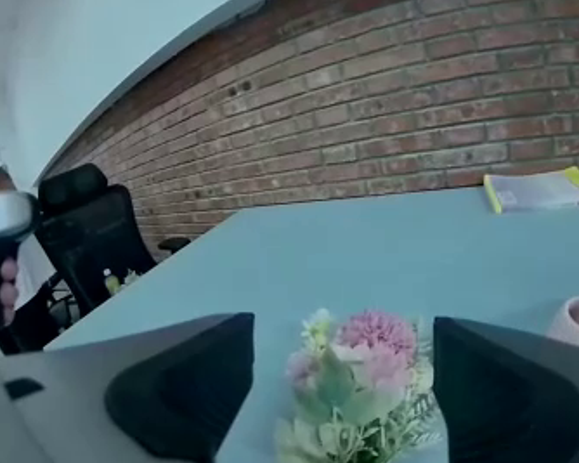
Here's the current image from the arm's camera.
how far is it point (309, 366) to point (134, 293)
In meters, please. 0.605 meters
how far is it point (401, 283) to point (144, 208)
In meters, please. 1.607 meters
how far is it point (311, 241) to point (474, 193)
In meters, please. 0.438 meters
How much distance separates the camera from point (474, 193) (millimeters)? 558 millimeters
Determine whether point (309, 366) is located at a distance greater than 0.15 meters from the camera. Yep
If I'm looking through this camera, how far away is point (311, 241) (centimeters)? 62.7 centimeters
